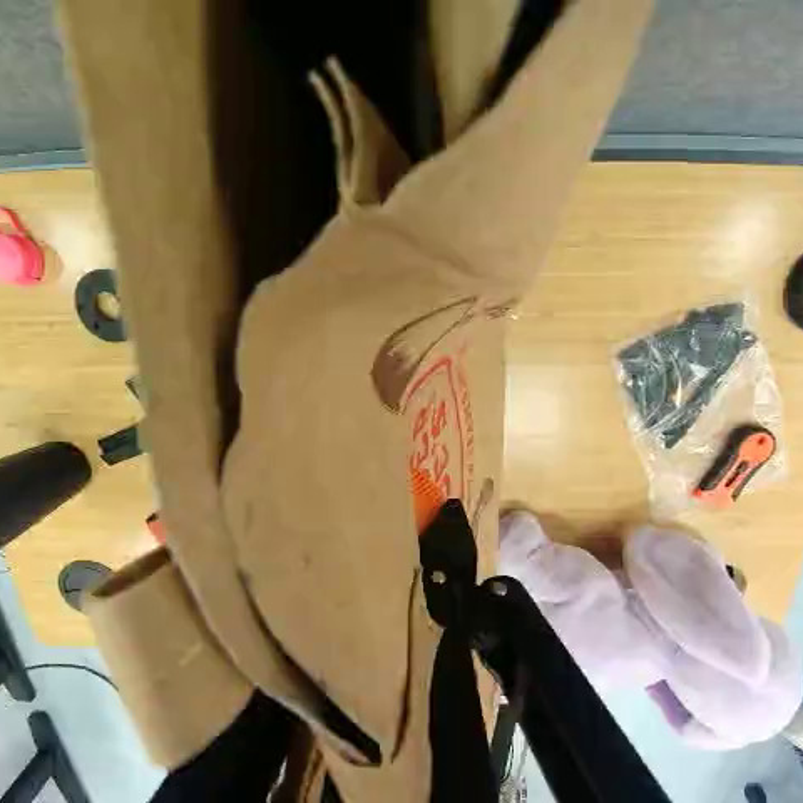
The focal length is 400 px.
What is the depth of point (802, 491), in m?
0.477
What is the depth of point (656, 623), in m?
0.392
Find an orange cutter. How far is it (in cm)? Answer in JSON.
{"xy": [735, 464], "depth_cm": 45.2}
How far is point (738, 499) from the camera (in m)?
0.481
